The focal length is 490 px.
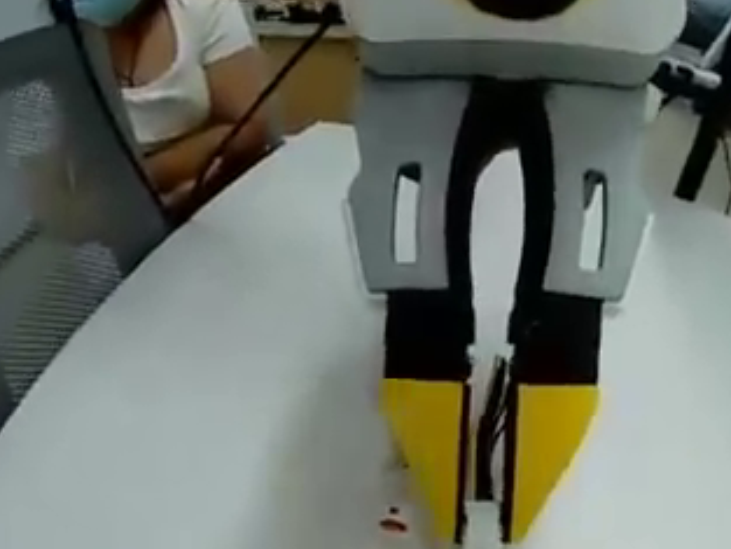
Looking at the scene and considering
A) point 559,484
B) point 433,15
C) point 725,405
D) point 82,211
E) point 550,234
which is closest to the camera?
point 433,15

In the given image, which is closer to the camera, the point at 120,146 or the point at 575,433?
the point at 575,433

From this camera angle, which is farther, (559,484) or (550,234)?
(559,484)

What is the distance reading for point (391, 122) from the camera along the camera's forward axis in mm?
132

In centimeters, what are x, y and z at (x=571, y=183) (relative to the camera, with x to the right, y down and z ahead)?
(5.1, -2.5, 11.8)

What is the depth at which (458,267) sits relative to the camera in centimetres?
12.7

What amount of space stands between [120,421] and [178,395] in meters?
0.030

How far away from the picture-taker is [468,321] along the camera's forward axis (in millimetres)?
122

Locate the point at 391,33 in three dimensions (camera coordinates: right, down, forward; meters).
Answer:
(0.003, -0.058, 0.108)

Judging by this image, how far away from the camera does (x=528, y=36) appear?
0.097m

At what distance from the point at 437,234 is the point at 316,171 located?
0.316 meters

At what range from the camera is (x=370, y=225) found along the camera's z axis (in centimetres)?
13.2

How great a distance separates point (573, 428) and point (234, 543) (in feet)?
0.390

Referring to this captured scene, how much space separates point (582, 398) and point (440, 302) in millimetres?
44

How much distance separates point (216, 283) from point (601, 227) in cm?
21.8

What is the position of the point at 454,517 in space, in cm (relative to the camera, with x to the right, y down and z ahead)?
(2.3, 6.5, 11.9)

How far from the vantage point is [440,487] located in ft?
0.394

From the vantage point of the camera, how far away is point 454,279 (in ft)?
0.409

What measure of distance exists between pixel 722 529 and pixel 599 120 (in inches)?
6.82

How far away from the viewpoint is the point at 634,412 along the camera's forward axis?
7.99 inches

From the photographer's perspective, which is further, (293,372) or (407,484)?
(293,372)

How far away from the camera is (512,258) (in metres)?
0.319

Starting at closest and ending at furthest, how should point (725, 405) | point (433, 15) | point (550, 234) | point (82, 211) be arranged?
point (433, 15)
point (550, 234)
point (725, 405)
point (82, 211)
